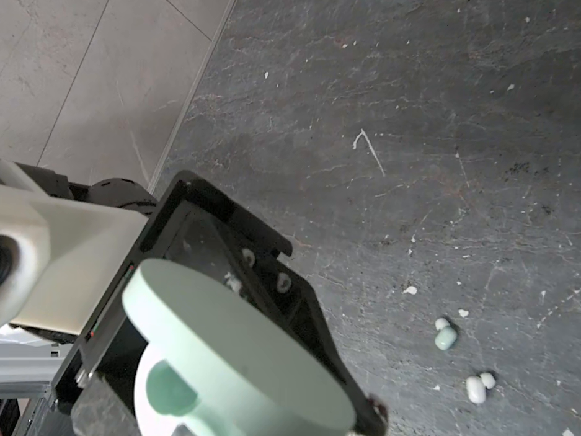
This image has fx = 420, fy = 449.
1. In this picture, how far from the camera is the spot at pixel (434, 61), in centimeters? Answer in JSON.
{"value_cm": 52.1}
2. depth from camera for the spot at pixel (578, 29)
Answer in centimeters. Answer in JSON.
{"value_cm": 45.2}
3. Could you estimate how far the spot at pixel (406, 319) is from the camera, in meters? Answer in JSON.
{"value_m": 0.459}
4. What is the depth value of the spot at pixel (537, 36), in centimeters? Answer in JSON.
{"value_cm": 47.1}
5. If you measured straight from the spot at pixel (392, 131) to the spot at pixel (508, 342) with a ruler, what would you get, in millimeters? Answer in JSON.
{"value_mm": 243}
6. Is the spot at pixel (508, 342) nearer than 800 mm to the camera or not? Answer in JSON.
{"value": true}
